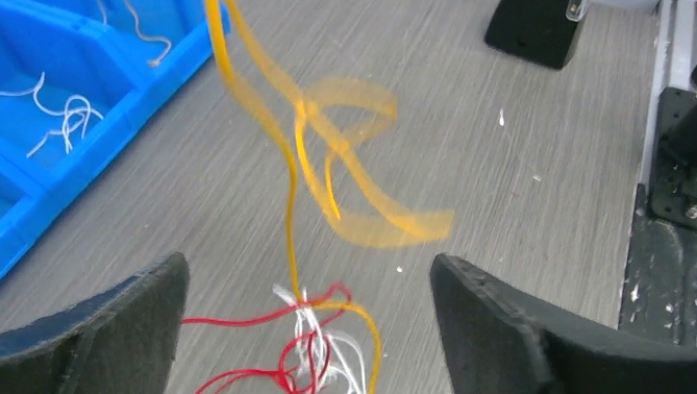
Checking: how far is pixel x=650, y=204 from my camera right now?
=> 46.4 centimeters
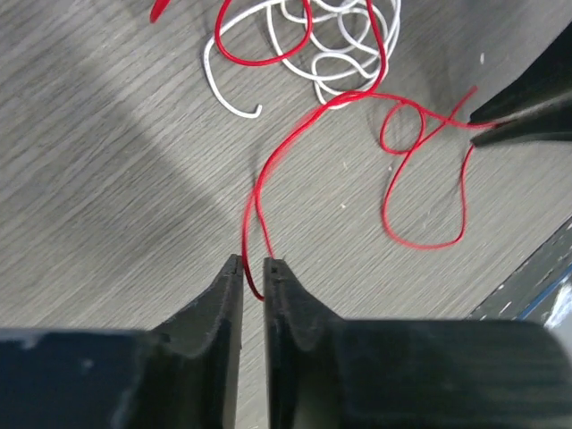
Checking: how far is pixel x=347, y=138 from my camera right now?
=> 19.5 centimeters
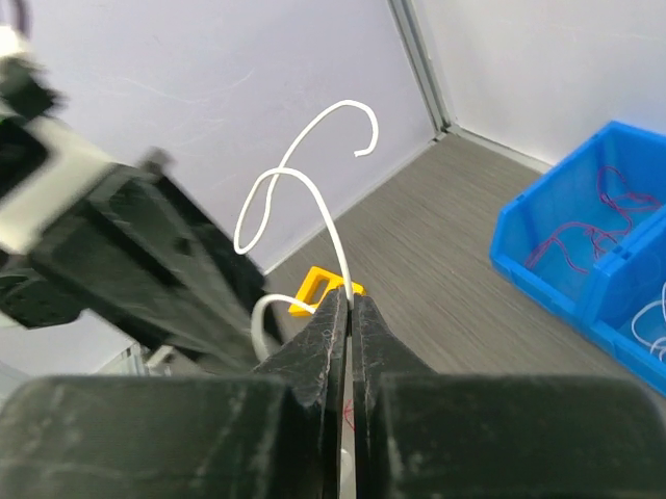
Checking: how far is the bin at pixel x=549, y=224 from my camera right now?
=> 60.2 centimeters
